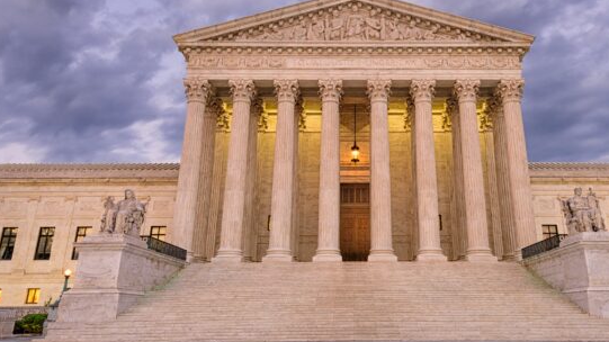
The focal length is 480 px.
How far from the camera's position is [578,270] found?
55.2 ft

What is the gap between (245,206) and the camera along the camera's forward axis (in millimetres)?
28145

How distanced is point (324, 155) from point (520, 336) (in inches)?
586

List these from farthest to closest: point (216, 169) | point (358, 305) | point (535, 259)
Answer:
point (216, 169)
point (535, 259)
point (358, 305)

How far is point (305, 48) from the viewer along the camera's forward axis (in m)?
27.6

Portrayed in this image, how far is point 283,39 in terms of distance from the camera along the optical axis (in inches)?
1107

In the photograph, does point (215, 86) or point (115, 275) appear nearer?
point (115, 275)

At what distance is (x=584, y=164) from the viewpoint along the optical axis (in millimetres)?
35042

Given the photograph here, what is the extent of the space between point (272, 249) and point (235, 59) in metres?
11.2

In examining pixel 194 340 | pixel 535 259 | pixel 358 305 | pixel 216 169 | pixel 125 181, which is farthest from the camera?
pixel 125 181

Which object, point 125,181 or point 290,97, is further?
point 125,181

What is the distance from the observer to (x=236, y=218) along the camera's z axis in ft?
83.0

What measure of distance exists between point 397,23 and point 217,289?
18.3 m

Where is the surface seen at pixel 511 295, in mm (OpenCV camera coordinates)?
(7986, 4758, 17677)

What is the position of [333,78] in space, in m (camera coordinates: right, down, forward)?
(1.77, -5.25, 27.19)

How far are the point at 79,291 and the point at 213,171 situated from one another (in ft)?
45.4

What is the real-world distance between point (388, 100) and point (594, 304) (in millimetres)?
17365

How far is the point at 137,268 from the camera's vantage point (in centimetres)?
1891

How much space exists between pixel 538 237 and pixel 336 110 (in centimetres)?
1868

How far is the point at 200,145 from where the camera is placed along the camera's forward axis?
88.5ft

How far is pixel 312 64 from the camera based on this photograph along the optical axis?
27631mm

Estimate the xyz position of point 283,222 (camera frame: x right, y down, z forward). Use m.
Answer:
(-0.98, 2.63, 25.01)

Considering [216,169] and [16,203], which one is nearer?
[216,169]
